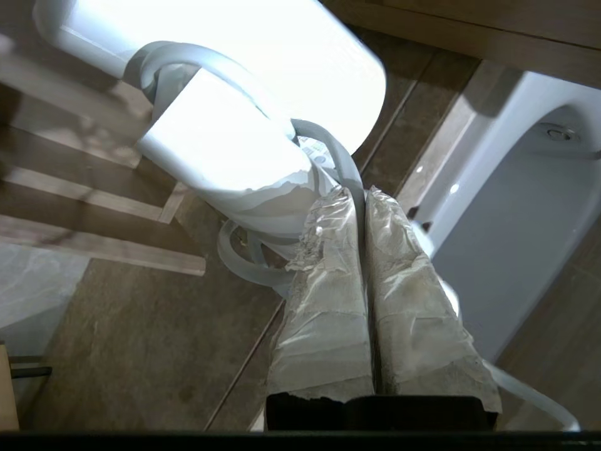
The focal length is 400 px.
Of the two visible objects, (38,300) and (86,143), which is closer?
(86,143)

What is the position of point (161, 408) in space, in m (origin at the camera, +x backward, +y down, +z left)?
(-0.631, 0.283, 0.216)

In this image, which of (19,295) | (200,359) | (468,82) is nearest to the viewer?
(468,82)

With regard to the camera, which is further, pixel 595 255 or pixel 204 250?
pixel 595 255

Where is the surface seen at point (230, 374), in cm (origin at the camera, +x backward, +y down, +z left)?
(-55.2, 20.3, 9.6)

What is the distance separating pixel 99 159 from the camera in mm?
531

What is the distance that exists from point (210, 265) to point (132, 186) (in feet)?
0.56

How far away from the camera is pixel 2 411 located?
2.451 feet

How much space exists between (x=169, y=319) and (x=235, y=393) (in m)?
0.20

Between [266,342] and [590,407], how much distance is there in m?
0.92

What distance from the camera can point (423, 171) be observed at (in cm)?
44.9

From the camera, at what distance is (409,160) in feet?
1.47

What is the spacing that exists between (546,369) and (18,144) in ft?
3.96

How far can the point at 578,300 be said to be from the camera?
100.6cm

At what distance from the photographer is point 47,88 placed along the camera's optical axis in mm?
460

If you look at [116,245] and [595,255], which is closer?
[116,245]

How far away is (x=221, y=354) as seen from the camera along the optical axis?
57.2 cm

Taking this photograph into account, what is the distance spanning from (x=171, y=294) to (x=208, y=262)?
0.10 meters

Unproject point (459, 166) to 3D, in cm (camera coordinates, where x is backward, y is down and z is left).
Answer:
(-46.1, -6.9, -18.6)

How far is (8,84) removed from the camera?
44.0 cm

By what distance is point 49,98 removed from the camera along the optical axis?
1.530 ft

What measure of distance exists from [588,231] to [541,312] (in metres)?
0.25

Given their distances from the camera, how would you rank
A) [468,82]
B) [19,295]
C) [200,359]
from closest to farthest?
[468,82] → [200,359] → [19,295]
